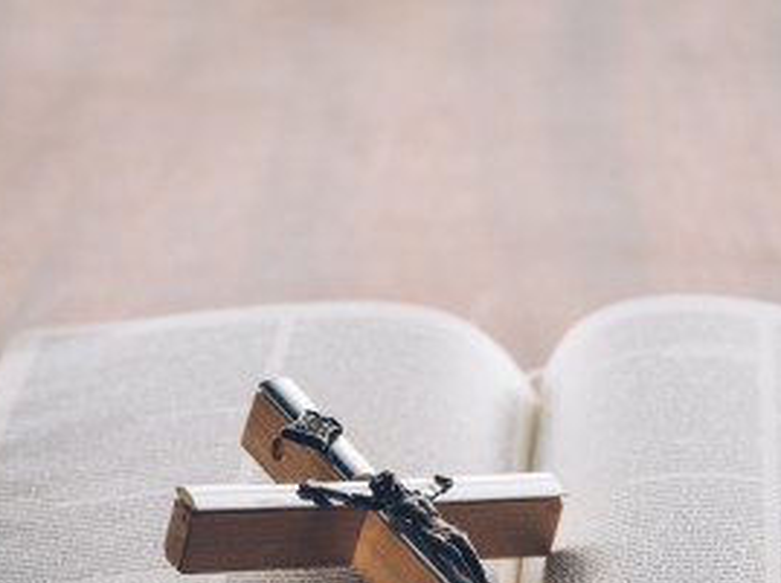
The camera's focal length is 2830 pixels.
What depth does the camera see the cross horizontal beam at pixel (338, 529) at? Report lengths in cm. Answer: Approximately 56.2 centimetres.
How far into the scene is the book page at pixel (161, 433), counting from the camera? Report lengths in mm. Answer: Approximately 623 millimetres.
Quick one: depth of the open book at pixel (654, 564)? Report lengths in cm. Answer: Approximately 57.3 centimetres.
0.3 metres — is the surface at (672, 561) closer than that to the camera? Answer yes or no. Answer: No.
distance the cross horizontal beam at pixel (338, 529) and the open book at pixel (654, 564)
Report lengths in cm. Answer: Approximately 6.5 centimetres.
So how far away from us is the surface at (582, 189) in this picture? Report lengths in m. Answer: Approximately 0.779 metres.
